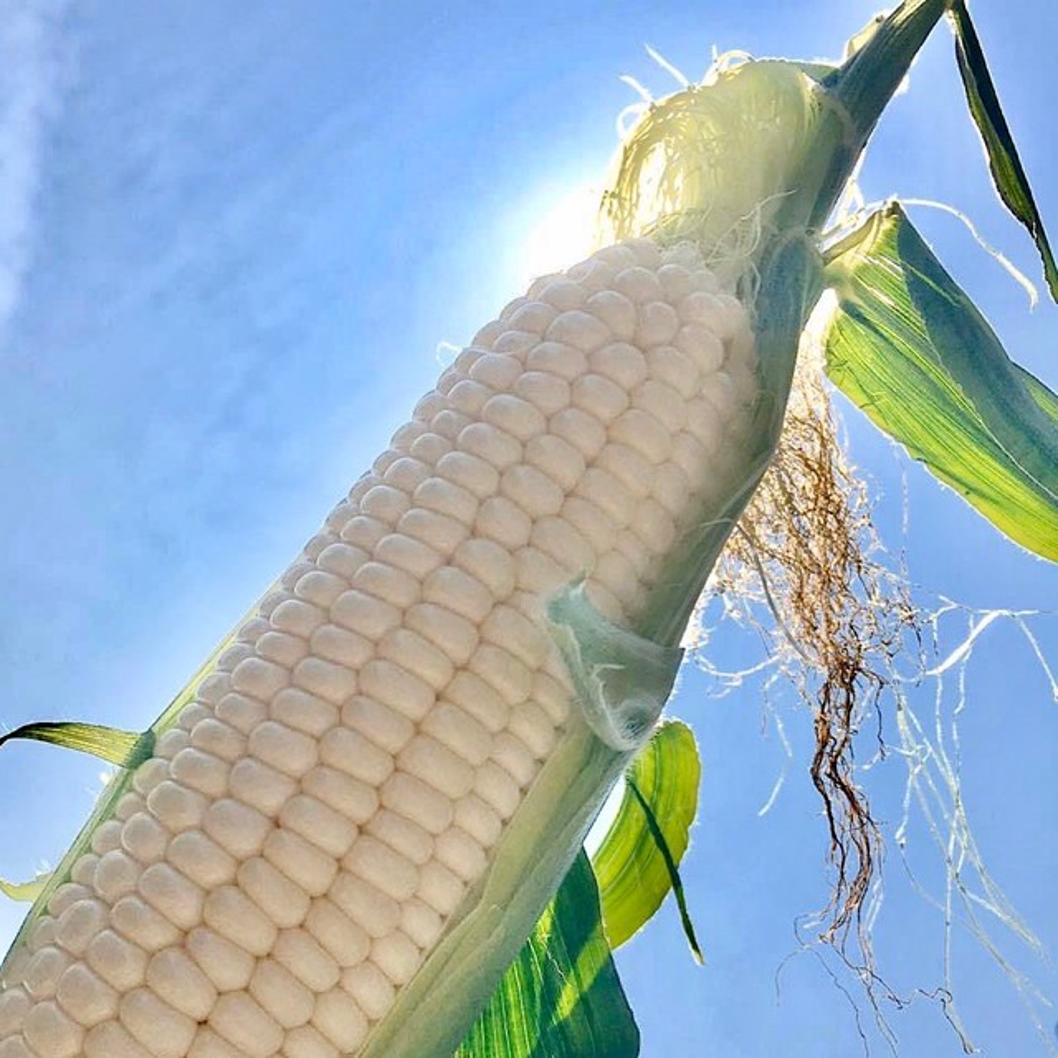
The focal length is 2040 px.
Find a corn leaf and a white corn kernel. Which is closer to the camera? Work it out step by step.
Corn leaf: at (650, 835), depth ≈ 31.7 cm
White corn kernel: at (273, 893), depth ≈ 23.0 cm
Depths: 23.0 < 31.7
Answer: white corn kernel
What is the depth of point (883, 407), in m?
0.304
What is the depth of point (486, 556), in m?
0.246
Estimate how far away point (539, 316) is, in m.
0.268
